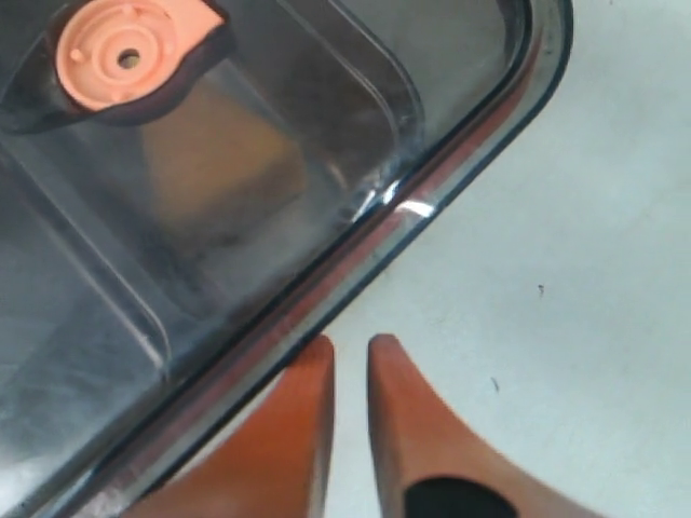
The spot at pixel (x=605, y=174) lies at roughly 23.0 cm from the camera.
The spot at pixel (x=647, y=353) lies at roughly 20.4 cm from the camera.
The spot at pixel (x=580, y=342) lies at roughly 20.3 cm from the camera.
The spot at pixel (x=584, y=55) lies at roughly 25.1 cm from the camera.
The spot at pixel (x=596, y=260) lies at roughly 21.5 cm from the camera.
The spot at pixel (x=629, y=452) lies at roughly 19.0 cm from the camera.
